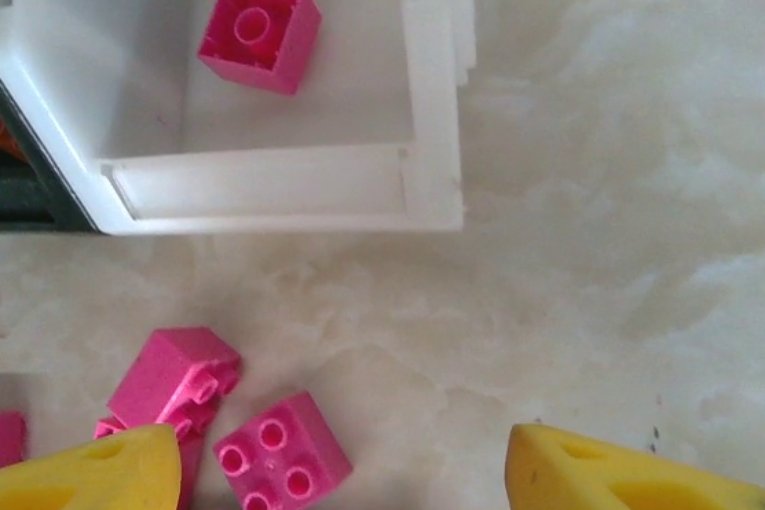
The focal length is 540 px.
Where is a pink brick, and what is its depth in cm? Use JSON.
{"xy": [282, 461], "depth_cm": 16.8}
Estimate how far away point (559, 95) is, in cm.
17.5
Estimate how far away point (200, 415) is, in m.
0.186
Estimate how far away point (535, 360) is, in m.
0.168
